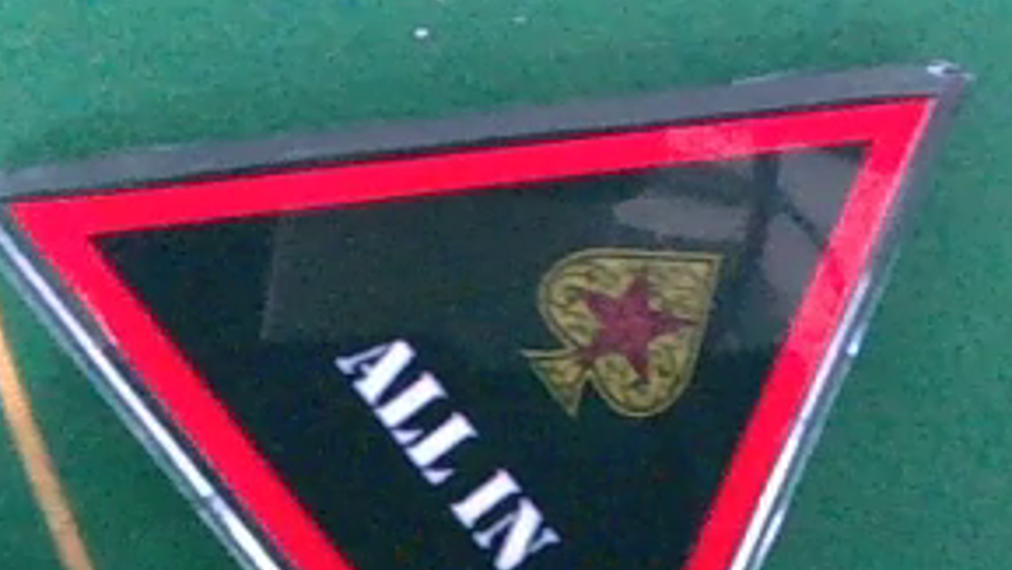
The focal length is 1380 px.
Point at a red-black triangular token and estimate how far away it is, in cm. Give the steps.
Position in the image: (484, 379)
Edge pixels: (27, 169), (780, 510)
Span in pixels = sqrt((780 - 27)^2 + (510 - 169)^2) = 827 px
Physical span: about 5.7 cm
Depth = focal length * physical span / span in pixels = 1380 * 5.7 / 827 = 9.5 cm
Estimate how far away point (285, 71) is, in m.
0.10
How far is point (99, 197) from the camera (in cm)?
8.8
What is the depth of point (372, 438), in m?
0.09
